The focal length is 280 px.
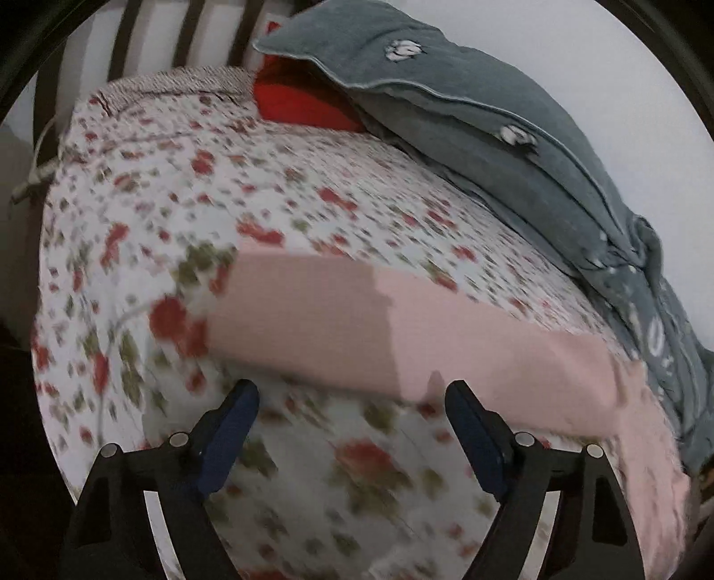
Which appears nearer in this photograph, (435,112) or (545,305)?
(545,305)

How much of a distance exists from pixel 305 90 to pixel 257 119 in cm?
12.6

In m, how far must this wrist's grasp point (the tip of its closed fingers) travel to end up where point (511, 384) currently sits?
0.107

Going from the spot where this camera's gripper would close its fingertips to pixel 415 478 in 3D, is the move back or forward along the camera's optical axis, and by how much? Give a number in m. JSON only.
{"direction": "back", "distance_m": 0.033}

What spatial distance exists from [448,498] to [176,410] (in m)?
0.117

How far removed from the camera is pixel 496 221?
0.414 m

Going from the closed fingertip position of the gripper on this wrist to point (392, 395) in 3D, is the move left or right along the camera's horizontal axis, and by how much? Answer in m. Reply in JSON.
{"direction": "right", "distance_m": 0.019}

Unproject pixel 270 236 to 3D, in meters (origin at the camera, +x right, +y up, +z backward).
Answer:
(-0.050, 0.045, -0.158)

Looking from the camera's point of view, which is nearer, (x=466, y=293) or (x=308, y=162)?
(x=466, y=293)

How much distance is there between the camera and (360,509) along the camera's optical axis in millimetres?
83

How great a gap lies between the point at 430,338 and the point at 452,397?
5.1cm

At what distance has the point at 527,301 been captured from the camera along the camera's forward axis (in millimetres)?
254

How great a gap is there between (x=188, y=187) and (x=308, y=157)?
164 millimetres

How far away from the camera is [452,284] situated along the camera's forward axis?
208 millimetres

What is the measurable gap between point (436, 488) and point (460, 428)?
0.109ft

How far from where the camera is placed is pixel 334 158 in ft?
1.012

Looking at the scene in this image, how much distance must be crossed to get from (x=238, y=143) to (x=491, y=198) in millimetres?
397

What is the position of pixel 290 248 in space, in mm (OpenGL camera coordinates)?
(-36, 36, -157)

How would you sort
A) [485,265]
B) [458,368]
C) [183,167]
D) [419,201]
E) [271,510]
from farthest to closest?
[419,201] → [485,265] → [183,167] → [458,368] → [271,510]

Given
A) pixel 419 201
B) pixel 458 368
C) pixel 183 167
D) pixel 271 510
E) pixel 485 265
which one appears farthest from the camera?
pixel 419 201

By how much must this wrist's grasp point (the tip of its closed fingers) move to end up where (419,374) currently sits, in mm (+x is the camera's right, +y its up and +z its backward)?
(34, 2, -1)

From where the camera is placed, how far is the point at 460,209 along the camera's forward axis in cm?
36.9

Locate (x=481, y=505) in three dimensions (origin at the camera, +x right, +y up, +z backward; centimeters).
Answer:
(6.1, -9.3, -9.5)

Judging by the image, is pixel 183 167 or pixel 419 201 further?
pixel 419 201

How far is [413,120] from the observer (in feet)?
1.201

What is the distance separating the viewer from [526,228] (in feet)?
1.286

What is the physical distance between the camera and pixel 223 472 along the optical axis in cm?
6.5
